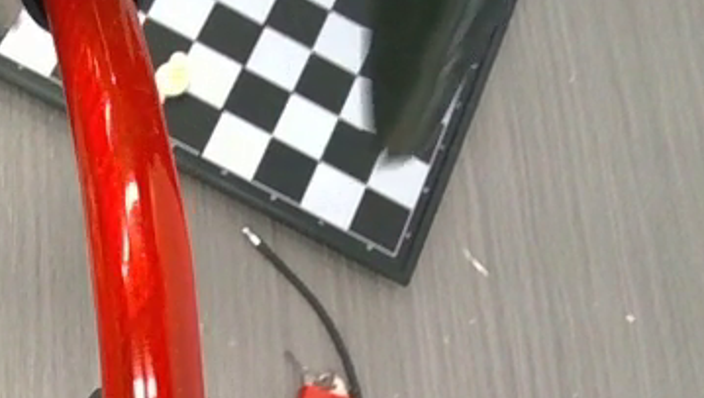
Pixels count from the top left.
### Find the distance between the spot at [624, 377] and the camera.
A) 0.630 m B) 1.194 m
A)

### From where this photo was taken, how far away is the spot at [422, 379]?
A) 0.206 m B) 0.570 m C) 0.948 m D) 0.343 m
B)

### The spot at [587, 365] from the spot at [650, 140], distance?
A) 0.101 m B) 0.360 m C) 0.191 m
C)

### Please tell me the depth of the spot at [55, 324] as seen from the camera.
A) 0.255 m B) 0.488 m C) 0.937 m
B)

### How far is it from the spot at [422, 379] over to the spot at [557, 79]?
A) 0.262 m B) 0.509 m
A)

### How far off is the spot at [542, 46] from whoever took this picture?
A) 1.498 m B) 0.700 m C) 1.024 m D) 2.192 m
B)

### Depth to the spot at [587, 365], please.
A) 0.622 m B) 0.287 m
A)

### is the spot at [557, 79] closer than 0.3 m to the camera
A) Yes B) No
B)

